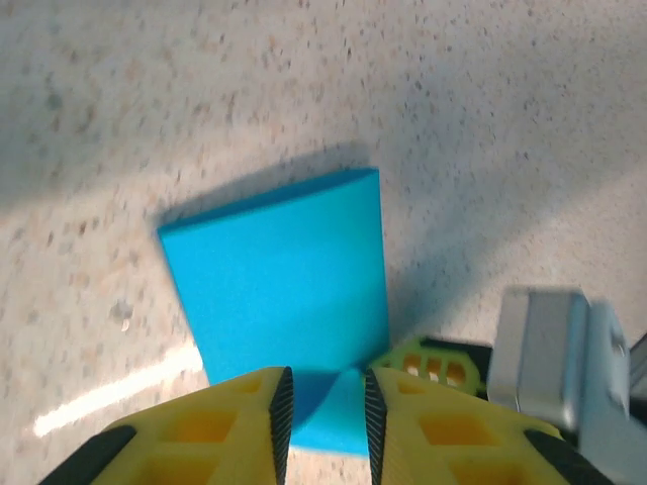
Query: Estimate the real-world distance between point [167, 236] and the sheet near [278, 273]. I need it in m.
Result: 0.047 meters
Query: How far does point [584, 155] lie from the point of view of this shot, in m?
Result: 0.308 meters
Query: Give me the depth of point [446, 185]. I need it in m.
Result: 0.223 meters
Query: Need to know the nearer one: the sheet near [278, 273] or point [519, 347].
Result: point [519, 347]
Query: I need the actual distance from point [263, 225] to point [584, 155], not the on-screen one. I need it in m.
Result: 0.284 meters
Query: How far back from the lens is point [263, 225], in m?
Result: 0.154 meters
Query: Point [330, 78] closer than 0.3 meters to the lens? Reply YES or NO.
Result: YES
